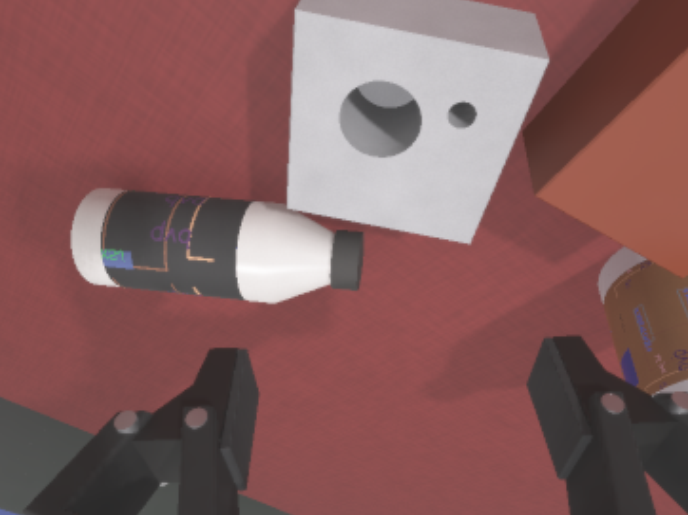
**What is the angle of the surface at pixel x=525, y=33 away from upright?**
roughly 0°

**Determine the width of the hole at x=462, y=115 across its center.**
roughly 1.0 centimeters

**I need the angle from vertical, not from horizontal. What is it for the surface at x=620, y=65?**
roughly 0°

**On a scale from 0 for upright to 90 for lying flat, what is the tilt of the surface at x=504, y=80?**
roughly 90°

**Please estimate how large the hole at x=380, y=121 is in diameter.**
roughly 2.9 centimeters

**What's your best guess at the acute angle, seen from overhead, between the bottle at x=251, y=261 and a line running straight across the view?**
roughly 1°

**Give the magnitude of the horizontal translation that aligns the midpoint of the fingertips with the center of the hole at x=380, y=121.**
roughly 2.5 centimeters

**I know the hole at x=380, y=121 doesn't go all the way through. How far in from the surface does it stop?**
roughly 3.9 centimeters

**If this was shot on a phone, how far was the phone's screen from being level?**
roughly 45°

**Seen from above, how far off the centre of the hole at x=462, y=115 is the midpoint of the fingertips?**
roughly 2.9 centimeters

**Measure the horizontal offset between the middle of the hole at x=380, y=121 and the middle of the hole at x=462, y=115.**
roughly 2.8 centimeters

